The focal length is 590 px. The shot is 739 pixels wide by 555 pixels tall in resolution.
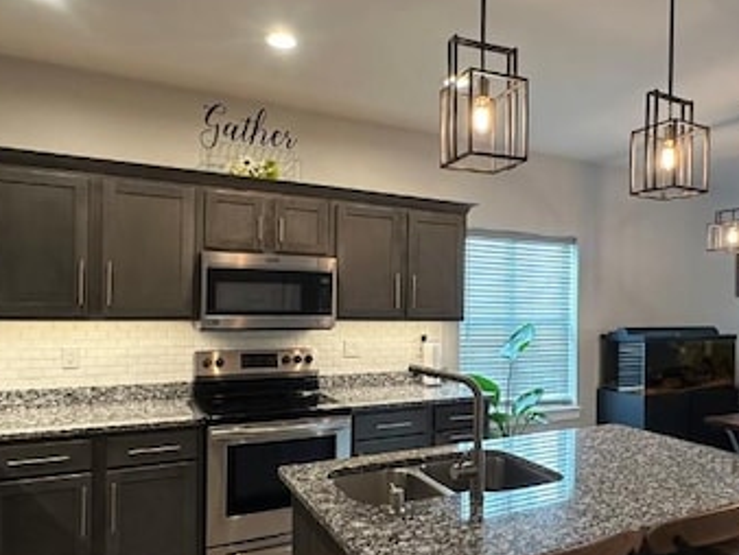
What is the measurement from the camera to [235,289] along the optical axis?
3648 millimetres

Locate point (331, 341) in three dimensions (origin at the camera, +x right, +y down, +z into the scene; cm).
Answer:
(-25, 46, 419)

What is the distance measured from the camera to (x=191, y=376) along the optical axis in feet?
12.4

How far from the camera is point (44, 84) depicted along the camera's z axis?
3.61m

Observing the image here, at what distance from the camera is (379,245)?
13.5ft

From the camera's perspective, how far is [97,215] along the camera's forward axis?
11.2 ft

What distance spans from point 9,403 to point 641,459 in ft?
10.6

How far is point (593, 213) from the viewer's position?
539 centimetres

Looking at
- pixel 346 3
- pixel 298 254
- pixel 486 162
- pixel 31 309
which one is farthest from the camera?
pixel 298 254

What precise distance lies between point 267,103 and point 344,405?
6.78 feet

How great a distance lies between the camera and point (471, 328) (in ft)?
15.9

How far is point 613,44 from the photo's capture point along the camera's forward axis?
9.64 feet

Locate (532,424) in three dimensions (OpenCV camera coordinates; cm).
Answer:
(141, 127, 490)

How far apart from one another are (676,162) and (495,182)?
264 centimetres

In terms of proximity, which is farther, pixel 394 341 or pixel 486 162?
pixel 394 341

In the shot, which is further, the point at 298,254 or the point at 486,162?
the point at 298,254

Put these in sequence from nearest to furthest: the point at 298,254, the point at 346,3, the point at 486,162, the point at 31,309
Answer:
1. the point at 486,162
2. the point at 346,3
3. the point at 31,309
4. the point at 298,254

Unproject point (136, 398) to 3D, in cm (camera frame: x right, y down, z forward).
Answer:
(-137, 74, 366)

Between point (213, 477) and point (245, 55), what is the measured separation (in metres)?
2.25

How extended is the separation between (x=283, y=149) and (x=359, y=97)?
657 mm

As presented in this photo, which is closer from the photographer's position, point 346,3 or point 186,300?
point 346,3

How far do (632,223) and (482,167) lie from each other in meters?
4.14

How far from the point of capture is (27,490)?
287 centimetres
